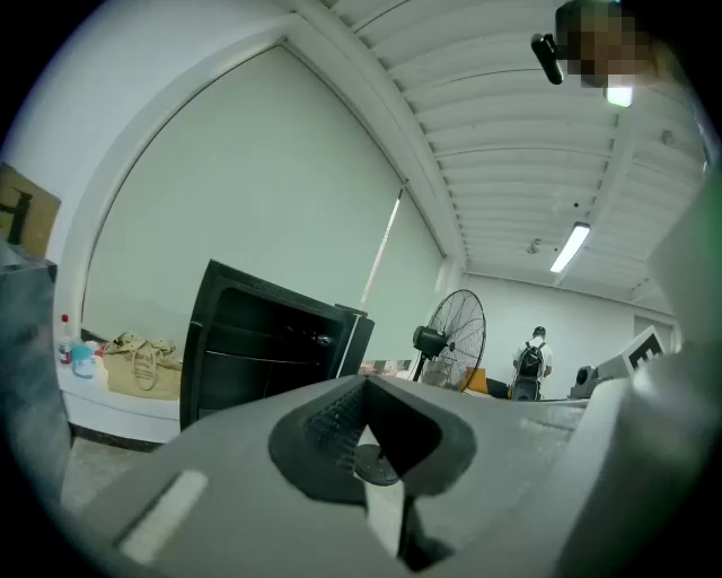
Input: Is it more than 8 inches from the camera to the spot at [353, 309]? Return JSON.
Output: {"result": true}
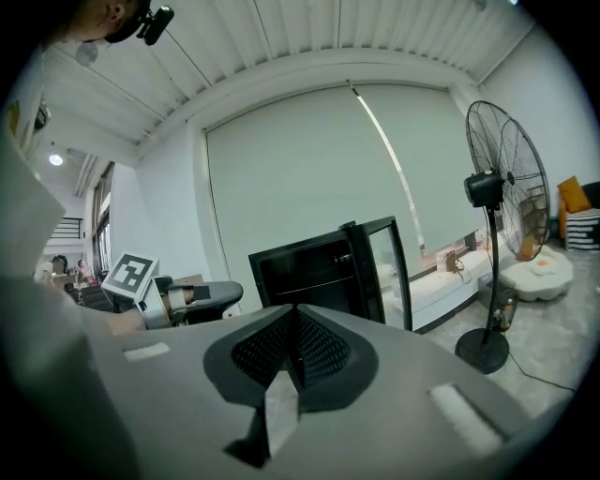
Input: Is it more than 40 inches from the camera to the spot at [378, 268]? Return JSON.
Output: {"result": false}
